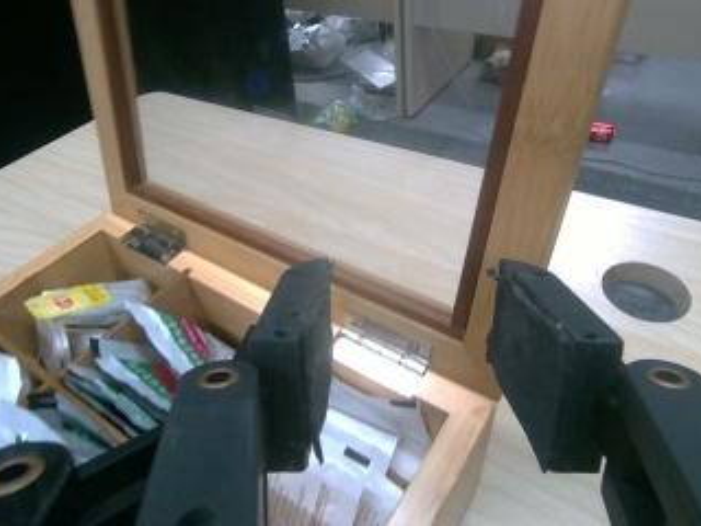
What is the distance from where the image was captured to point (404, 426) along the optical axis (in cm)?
17.7

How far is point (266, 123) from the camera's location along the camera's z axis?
198 millimetres

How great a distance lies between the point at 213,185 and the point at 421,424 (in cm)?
14.2

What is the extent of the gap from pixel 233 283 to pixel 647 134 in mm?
1693

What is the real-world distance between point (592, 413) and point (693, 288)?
27.2 cm

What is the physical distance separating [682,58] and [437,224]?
1.458 metres

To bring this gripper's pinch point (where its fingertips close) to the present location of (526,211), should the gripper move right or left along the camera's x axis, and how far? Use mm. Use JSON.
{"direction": "right", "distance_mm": 37}

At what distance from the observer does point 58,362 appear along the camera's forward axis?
21.5cm

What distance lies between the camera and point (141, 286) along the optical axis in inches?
9.85

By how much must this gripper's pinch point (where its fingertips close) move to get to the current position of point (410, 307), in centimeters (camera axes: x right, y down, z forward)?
(0.9, 1.0, 6.1)

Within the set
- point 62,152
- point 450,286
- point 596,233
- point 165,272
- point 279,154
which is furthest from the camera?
point 62,152

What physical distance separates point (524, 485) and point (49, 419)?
19.5 centimetres

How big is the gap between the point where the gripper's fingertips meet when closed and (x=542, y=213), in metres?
0.051

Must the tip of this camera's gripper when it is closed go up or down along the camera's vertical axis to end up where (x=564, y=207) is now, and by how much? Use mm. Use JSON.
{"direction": "up", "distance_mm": 22}

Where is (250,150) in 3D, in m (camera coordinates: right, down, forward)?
(-0.043, -0.049, 0.208)

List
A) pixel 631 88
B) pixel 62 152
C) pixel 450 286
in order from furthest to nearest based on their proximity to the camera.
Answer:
pixel 631 88 → pixel 62 152 → pixel 450 286

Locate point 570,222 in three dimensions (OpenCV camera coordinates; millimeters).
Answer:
(157, -29, 332)

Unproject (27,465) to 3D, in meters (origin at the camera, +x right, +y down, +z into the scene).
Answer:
(-0.038, 0.024, 0.058)

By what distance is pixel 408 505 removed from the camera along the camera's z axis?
14.2 cm

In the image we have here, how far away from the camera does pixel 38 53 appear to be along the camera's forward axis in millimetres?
783

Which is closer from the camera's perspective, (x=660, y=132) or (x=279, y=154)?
(x=279, y=154)

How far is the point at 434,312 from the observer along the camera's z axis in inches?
6.69

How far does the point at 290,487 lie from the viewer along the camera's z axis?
0.577 feet

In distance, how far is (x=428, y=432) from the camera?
175 mm

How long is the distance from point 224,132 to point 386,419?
0.459 feet

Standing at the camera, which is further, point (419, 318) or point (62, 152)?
point (62, 152)
